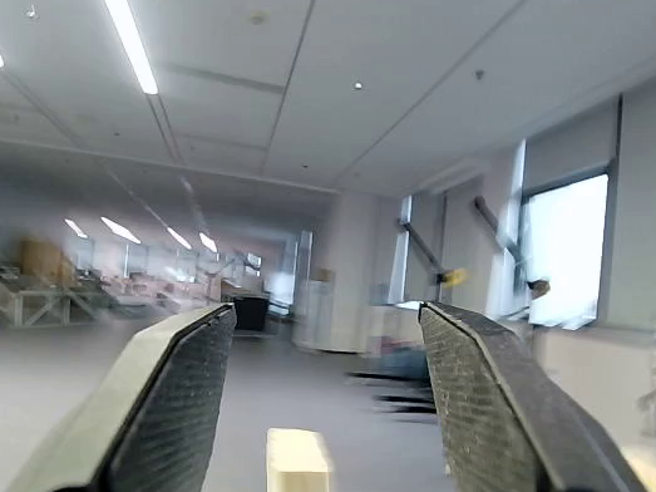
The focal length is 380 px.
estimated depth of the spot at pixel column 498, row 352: 6.6 centimetres.
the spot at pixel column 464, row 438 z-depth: 7.0 centimetres.
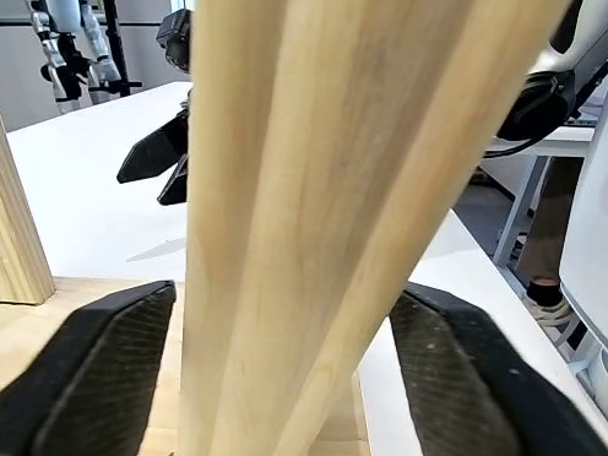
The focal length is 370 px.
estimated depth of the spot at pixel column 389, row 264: 7.0 centimetres.
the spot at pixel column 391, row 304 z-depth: 7.8 centimetres.
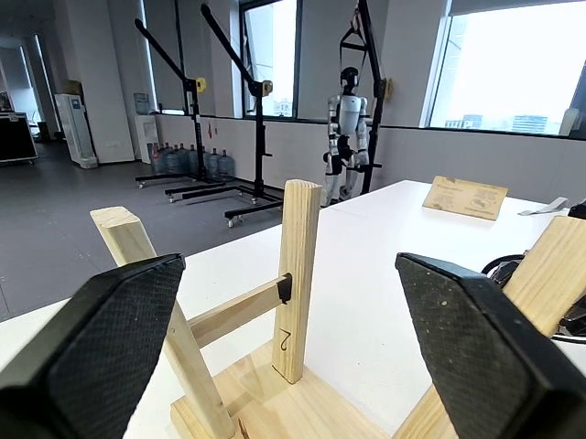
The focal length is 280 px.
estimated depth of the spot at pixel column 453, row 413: 6.9 centimetres.
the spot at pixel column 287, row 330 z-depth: 27.9 centimetres.
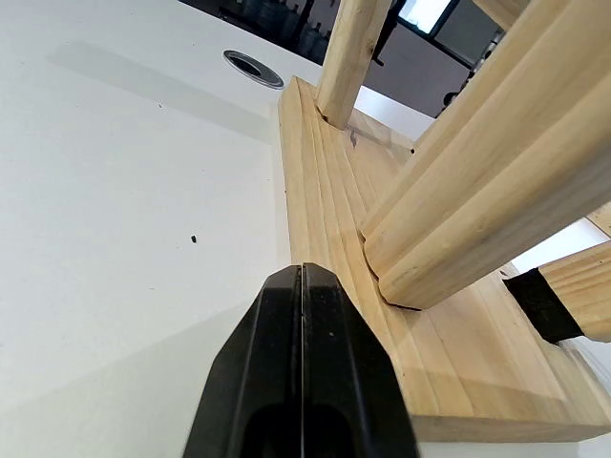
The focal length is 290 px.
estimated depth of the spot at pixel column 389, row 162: 22.9 centimetres.
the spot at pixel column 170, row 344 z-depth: 8.8 centimetres.
